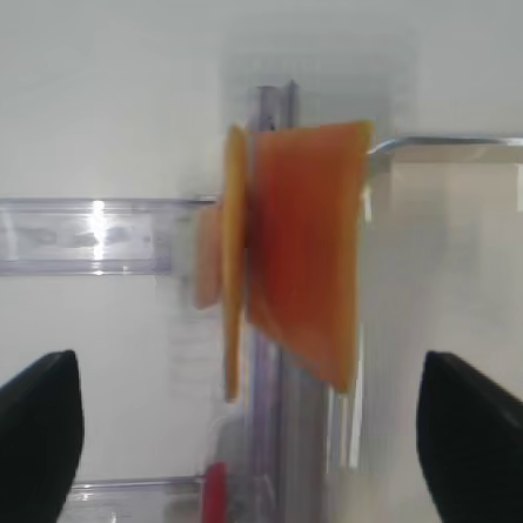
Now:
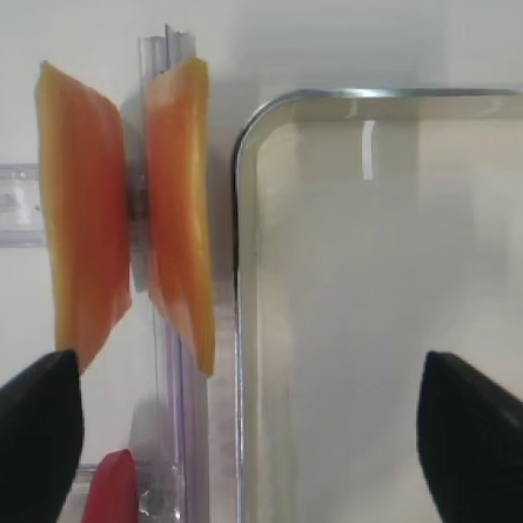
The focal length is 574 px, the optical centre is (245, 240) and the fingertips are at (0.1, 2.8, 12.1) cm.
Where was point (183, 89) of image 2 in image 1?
[343, 146]
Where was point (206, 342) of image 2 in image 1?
[348, 362]
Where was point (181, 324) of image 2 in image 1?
[306, 347]
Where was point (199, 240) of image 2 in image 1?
[351, 275]
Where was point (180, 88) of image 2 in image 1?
[338, 144]
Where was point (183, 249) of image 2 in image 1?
[332, 283]
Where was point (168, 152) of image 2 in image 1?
[315, 198]
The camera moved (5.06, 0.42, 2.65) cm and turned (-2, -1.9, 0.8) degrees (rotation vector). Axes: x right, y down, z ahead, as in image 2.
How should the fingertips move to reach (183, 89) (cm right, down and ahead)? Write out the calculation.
Match in image 1: (343, 146)
Lens distortion: small
Without the rotation = (343, 146) rotated by (2, 1.9, -0.8) degrees = (362, 123)
Shift in x = 362 - 183 = 179 px
Pixels from centre = 362 - 245 = 117 px
Depth = (focal length * move right - pixels from centre * move ahead) / shift = (574 * 5.06 - 117 * 2.65) / 179 = (2904.44 - 310.05) / 179 = 2594.39 / 179 = 14.5 cm
Right of the camera = (x - centre x) * depth / focal length = (183 - 245) * 14.5 / 574 = -1.6 cm
Down from the camera = (y - centre y) * depth / focal length = (89 - 240) * 14.5 / 574 = -3.8 cm
Offset = (right, down, depth) - fingertips = (-1.6, -3.8, 14.5) - (0.1, 2.8, 12.1) = (-1.7, -6.6, 2.4) cm
Is that point where the fingertips would close? no
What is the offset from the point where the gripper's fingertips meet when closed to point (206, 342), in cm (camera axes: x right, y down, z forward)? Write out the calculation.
Match in image 1: (348, 362)
Lens distortion: small
Without the rotation = (348, 362) rotated by (2, 1.9, -0.8) degrees = (369, 340)
Shift in x = 369 - 206 = 163 px
Pixels from centre = 369 - 245 = 124 px
Depth = (focal length * move right - pixels from centre * move ahead) / shift = (574 * 5.06 - 124 * 2.65) / 163 = (2904.44 - 328.6) / 163 = 2575.84 / 163 = 15.8 cm
Right of the camera = (x - centre x) * depth / focal length = (206 - 245) * 15.8 / 574 = -1.1 cm
Down from the camera = (y - centre y) * depth / focal length = (342 - 240) * 15.8 / 574 = 2.8 cm
Offset = (right, down, depth) - fingertips = (-1.1, 2.8, 15.8) - (0.1, 2.8, 12.1) = (-1.2, 0.0, 3.7) cm
Is that point where the fingertips would close? no
